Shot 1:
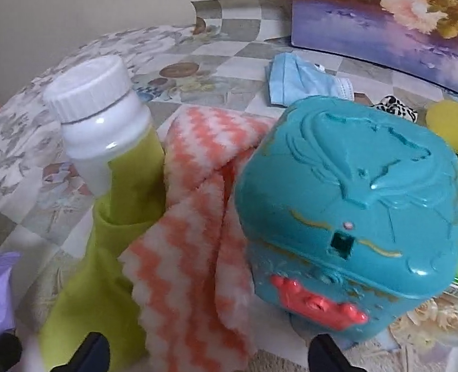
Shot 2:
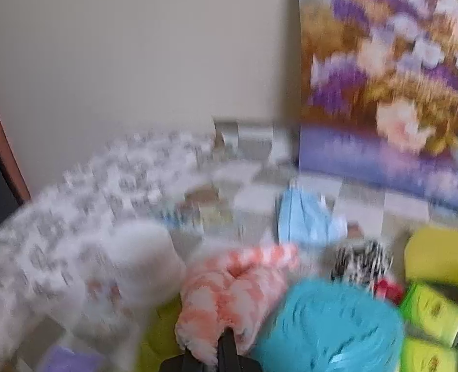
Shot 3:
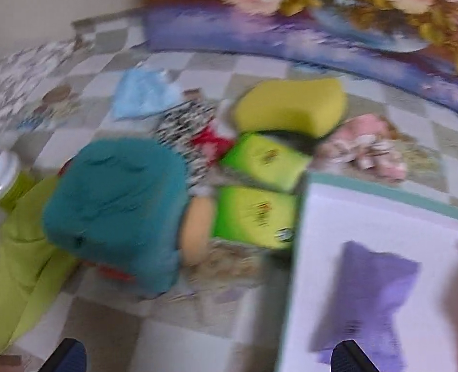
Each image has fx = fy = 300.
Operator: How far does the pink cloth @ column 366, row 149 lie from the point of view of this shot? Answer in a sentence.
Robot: From the viewpoint of this photo, the pink cloth @ column 366, row 149 is 261mm away.
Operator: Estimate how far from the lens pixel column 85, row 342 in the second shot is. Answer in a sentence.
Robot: The estimated depth of pixel column 85, row 342 in the second shot from the camera is 241mm.
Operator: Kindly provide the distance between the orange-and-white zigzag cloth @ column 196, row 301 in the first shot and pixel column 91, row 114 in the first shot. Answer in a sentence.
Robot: The direct distance between the orange-and-white zigzag cloth @ column 196, row 301 in the first shot and pixel column 91, row 114 in the first shot works out to 111mm.
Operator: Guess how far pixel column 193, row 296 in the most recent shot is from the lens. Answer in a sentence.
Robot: The z-distance from the camera to pixel column 193, row 296 in the most recent shot is 211mm.
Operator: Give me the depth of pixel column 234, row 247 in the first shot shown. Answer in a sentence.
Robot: As far as I can tell, pixel column 234, row 247 in the first shot shown is 139mm from the camera.
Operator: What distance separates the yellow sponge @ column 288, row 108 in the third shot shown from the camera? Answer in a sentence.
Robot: In camera coordinates, the yellow sponge @ column 288, row 108 in the third shot shown has a depth of 249mm.
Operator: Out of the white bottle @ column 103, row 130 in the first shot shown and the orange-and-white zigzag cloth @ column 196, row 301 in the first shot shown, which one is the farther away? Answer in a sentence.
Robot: For the white bottle @ column 103, row 130 in the first shot shown versus the orange-and-white zigzag cloth @ column 196, row 301 in the first shot shown, the deeper object is the white bottle.
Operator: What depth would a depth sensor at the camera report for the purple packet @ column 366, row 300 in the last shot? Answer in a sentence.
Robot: The z-distance from the camera to the purple packet @ column 366, row 300 in the last shot is 174mm.
